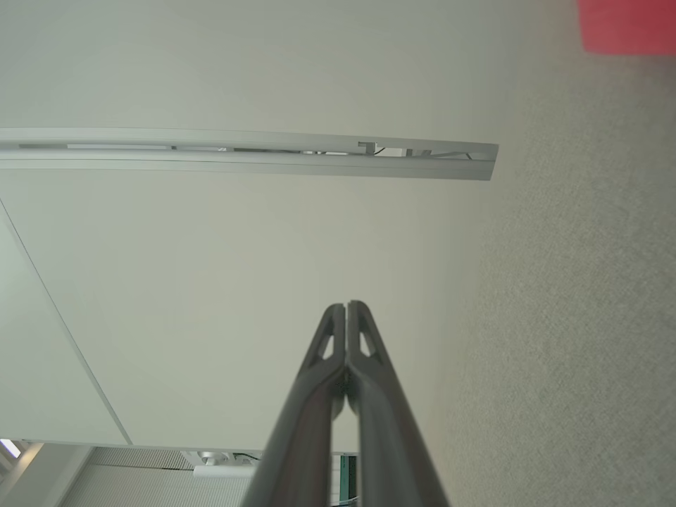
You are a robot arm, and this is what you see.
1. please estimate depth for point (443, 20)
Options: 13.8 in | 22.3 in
22.3 in
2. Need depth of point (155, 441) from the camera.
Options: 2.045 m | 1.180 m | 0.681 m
1.180 m
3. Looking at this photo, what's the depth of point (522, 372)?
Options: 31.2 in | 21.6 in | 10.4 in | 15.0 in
10.4 in
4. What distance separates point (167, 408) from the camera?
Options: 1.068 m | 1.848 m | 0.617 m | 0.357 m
1.068 m
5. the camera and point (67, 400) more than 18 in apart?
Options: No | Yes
Yes
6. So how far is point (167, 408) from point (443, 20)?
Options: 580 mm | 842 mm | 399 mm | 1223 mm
1223 mm
